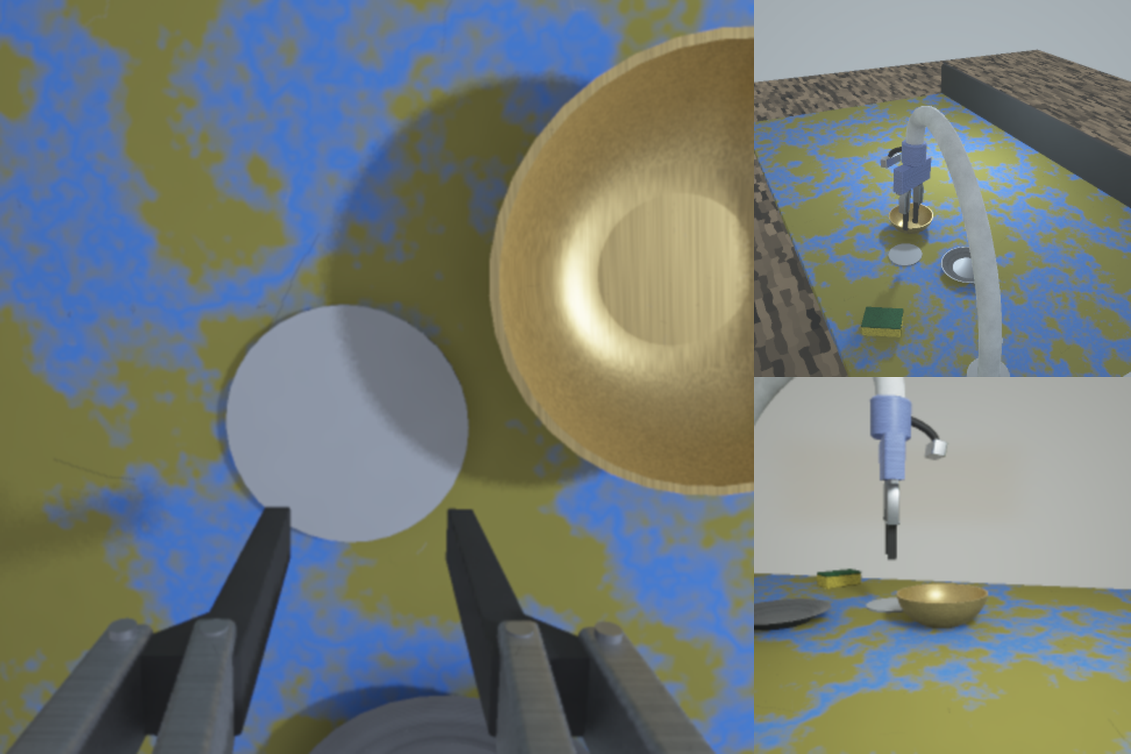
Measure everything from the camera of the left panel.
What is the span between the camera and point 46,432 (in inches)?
11.08

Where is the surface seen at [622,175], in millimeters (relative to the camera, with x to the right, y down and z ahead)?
(86, -71, 233)

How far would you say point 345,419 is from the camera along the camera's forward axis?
0.263 m

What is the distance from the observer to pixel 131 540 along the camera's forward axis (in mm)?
287

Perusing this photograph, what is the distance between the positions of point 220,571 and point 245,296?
11.7 cm

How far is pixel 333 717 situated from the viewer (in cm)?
29.3

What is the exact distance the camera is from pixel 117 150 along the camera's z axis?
0.256m

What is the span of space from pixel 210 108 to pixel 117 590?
0.203 m

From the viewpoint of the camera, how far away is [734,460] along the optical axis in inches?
8.67

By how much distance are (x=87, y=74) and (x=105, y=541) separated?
0.616 feet

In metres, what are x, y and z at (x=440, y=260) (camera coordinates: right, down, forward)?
(0.024, -0.044, 0.252)

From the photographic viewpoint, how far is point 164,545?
0.937 feet

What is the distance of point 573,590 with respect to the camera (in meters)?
0.271

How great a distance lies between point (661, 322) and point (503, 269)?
0.238 feet

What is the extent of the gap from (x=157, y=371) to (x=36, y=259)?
6.5cm

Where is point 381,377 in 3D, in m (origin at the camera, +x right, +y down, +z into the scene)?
(0.002, 0.000, 0.258)

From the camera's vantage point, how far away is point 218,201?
0.256 meters

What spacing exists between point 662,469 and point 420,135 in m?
0.144
